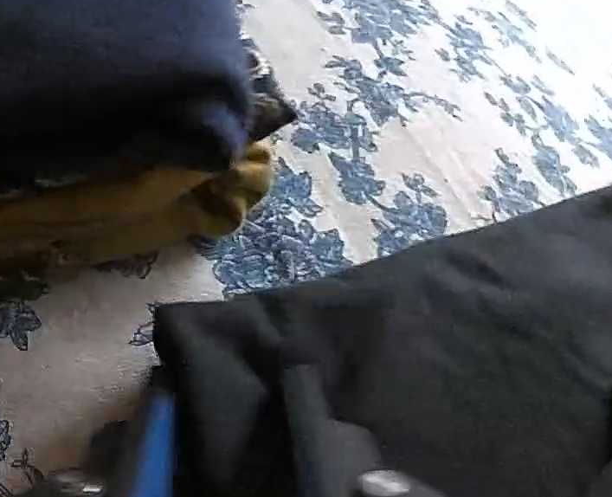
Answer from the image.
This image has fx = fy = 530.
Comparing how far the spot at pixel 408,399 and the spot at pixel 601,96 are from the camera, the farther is the spot at pixel 601,96.
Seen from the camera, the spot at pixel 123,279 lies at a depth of 13.9 cm.
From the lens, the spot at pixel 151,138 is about 10.2 cm away.
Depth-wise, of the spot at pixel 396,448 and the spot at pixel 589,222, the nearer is the spot at pixel 396,448.
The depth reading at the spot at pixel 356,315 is 14.0 cm.
